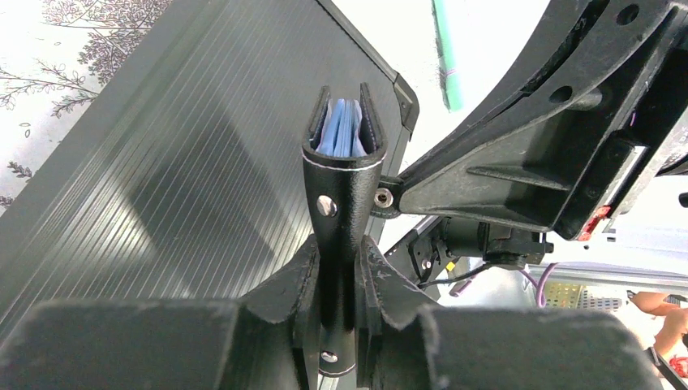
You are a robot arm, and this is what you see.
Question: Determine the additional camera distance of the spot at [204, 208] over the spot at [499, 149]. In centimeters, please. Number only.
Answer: 3.6

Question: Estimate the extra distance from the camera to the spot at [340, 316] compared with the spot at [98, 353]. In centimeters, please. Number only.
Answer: 9.0

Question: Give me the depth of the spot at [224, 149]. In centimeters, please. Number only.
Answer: 19.9

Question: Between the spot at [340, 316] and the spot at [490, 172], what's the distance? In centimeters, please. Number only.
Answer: 9.1

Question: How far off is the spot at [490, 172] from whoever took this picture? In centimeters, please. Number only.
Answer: 15.5

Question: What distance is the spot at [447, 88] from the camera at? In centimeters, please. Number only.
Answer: 58.4

